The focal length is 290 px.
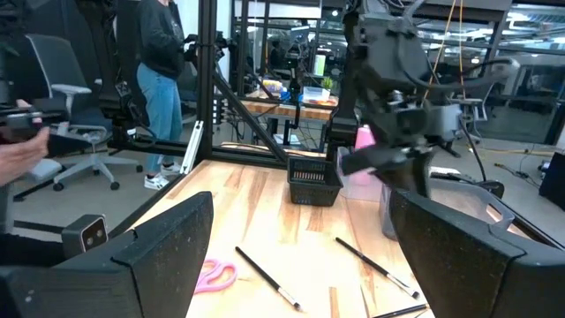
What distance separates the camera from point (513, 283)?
0.061 m

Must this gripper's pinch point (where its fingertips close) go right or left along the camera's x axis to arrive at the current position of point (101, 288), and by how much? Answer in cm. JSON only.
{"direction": "left", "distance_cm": 4.3}

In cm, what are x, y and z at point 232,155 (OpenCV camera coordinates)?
(-13.9, -1.2, 81.2)

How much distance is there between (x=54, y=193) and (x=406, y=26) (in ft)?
8.938

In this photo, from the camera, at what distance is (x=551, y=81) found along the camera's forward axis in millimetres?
4043

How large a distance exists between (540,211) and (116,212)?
143.18 inches

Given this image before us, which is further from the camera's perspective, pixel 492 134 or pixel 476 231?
pixel 492 134

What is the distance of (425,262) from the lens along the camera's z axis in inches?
3.70

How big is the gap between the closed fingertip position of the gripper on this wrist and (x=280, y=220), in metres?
0.436

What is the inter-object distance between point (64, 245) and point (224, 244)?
209 millimetres

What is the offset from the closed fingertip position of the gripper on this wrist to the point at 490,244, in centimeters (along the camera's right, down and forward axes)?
(3.9, 0.2, -4.2)

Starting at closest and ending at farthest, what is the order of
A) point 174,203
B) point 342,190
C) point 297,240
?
point 297,240 → point 174,203 → point 342,190

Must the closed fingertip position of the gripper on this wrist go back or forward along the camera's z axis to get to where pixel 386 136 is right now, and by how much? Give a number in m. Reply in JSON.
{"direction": "forward", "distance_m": 0.260}

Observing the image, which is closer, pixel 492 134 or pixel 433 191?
pixel 433 191

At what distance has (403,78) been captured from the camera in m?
0.320

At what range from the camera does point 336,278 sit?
400mm

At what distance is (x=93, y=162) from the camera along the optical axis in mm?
2581

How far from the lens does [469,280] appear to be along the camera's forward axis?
74 mm

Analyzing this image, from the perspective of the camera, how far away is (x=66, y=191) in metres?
2.278

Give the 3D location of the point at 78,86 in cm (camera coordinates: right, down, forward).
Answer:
(-165.7, -59.5, 231.0)

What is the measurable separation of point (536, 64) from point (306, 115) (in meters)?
4.206

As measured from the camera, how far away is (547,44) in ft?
12.653

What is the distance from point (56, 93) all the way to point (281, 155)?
2124 mm

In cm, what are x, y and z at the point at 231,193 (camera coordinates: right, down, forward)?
(-10.8, 7.4, 62.0)

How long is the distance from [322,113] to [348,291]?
4.402 feet

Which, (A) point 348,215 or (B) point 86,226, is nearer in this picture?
(B) point 86,226

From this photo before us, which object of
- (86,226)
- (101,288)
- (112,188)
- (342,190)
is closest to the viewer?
(101,288)
